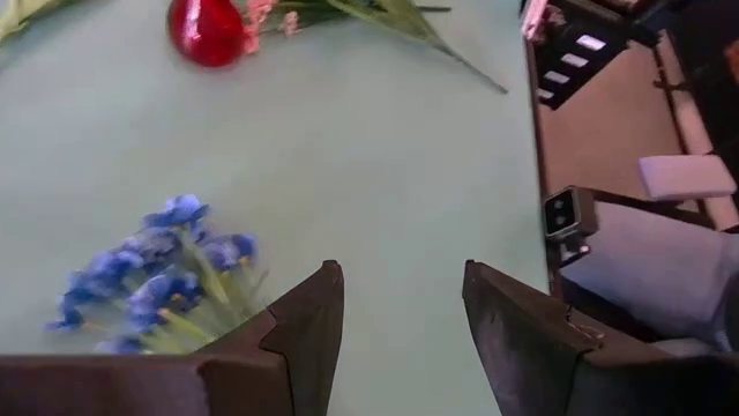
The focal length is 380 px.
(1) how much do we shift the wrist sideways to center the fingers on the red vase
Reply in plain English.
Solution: Looks like 15.7 cm left.
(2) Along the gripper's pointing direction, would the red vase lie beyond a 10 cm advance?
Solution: yes
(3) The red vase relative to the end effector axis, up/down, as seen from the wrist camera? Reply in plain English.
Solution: 10.0 cm up relative to the gripper axis.
